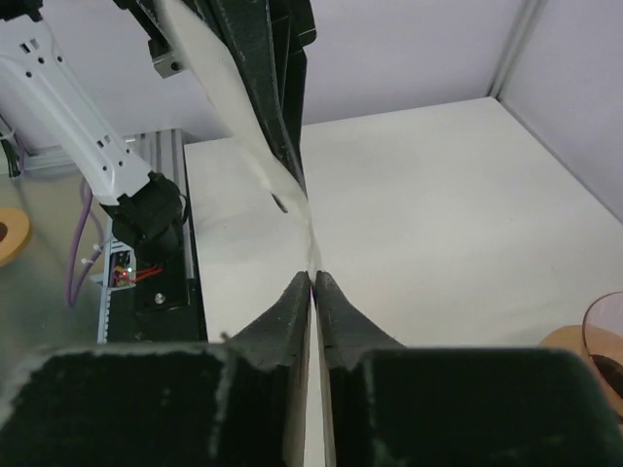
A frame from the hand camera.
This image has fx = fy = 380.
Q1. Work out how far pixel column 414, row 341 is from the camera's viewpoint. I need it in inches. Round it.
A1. Somewhere near 20 inches.

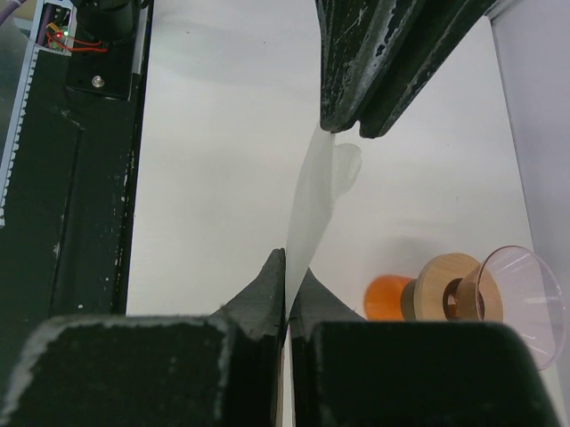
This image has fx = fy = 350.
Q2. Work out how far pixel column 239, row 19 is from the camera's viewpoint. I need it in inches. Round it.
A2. Somewhere near 21 inches.

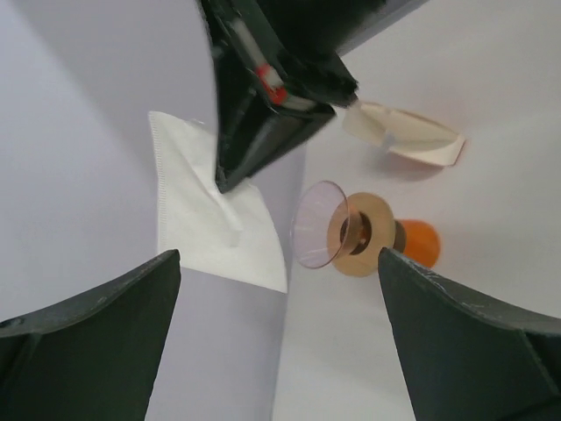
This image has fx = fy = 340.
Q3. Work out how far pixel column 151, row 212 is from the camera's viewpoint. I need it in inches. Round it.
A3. Somewhere near 27 inches.

